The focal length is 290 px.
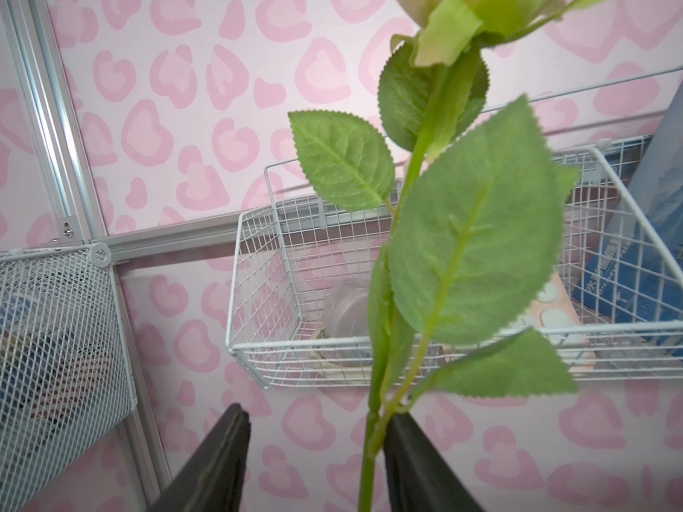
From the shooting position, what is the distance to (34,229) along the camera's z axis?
0.975 ft

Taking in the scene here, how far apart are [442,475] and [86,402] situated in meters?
0.314

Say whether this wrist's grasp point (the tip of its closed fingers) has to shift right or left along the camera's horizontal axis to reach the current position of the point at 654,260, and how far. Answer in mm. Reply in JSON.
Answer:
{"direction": "right", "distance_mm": 218}

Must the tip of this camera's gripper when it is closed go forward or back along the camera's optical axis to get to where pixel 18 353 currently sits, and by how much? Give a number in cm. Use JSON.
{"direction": "forward", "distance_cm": 9.7}

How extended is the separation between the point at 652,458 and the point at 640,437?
0.076 ft

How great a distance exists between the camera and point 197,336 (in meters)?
0.368

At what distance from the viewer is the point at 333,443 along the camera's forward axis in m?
0.367

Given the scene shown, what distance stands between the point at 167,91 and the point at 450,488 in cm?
41.5

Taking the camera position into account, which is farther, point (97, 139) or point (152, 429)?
point (152, 429)

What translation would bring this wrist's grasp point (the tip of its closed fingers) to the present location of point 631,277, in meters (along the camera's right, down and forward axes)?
(0.215, -0.036, 0.131)

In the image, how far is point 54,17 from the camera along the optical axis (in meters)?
0.316

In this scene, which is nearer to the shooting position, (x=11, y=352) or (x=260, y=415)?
(x=11, y=352)

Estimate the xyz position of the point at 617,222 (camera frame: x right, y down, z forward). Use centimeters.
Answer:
(21.5, -2.5, 24.7)

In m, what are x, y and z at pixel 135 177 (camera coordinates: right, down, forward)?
(-0.263, -0.094, 0.341)

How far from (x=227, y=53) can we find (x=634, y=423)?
55.4 cm

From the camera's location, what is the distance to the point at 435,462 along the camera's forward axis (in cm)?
7.3

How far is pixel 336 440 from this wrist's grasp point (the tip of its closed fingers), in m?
0.319

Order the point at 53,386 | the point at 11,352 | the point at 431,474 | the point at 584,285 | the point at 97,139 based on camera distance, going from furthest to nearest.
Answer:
1. the point at 97,139
2. the point at 584,285
3. the point at 53,386
4. the point at 11,352
5. the point at 431,474

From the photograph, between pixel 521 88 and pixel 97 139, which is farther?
pixel 97 139

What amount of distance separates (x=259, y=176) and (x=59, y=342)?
23.7cm

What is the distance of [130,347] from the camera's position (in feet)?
1.160

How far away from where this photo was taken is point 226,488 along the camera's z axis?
2.52 inches

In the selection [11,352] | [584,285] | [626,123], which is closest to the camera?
[11,352]

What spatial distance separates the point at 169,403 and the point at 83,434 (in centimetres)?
16.4

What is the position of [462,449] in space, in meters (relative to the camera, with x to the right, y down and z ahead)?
(0.137, 0.209, 0.345)

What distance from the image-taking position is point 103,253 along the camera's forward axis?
0.256 m

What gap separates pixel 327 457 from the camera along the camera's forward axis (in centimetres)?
37.0
